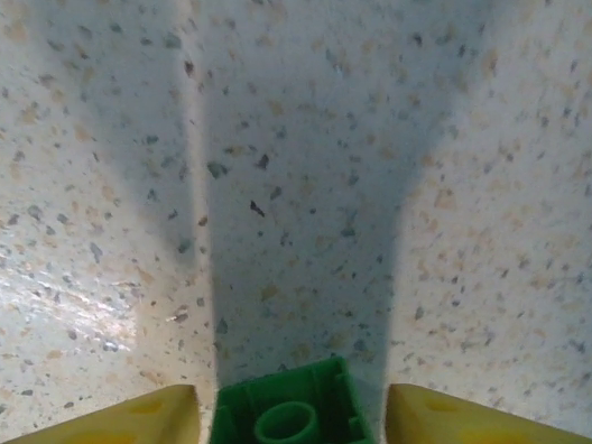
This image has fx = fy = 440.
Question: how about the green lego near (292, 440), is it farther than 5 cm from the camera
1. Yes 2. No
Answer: 1

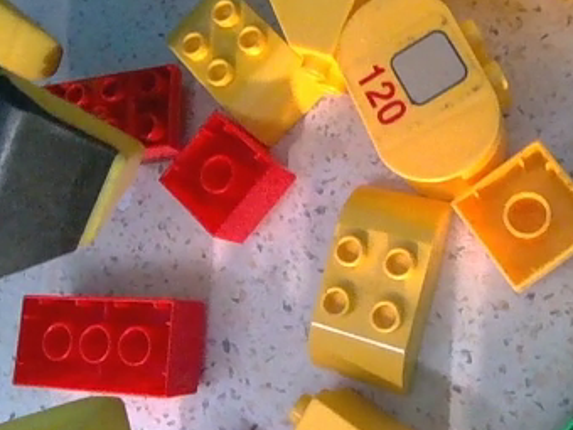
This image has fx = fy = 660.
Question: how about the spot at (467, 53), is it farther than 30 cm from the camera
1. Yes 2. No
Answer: 2

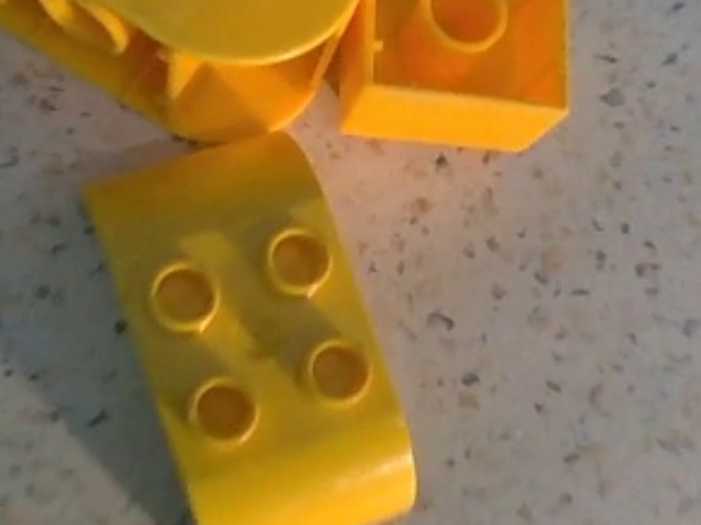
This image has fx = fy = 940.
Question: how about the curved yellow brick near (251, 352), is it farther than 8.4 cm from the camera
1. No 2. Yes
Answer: 2

